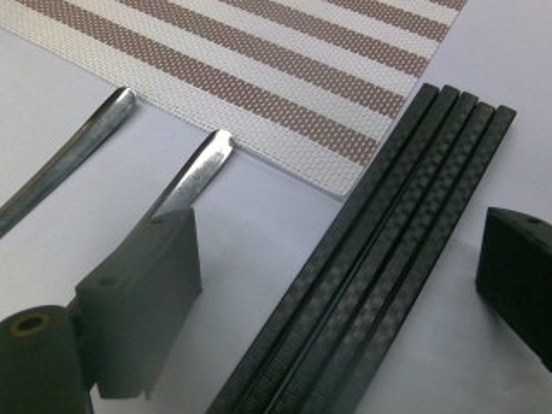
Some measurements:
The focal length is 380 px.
**Question:** Say the depth of point (187, 269).
[a] 0.054 m [b] 0.084 m
**Answer:** b

**Question:** how far away is point (540, 199) from the camera in this shot
[a] 0.162 m [b] 0.108 m
**Answer:** b

**Question:** I'd like the distance from the camera to point (304, 181).
[a] 0.117 m [b] 0.209 m
**Answer:** a

**Question:** dist point (207, 319) to point (187, 269)?
[a] 0.011 m [b] 0.046 m [c] 0.022 m
**Answer:** c

**Question:** the depth at point (483, 390)?
[a] 0.086 m [b] 0.134 m
**Answer:** a

**Question:** How far does the camera sit from point (207, 319)?
[a] 0.153 m [b] 0.100 m
**Answer:** b

**Question:** Quick one: depth of point (373, 287)?
[a] 0.096 m [b] 0.044 m [c] 0.209 m
**Answer:** a

**Question:** Give the 3D distance separating point (540, 199) and point (483, 390).
[a] 0.038 m [b] 0.060 m [c] 0.094 m [d] 0.147 m
**Answer:** b

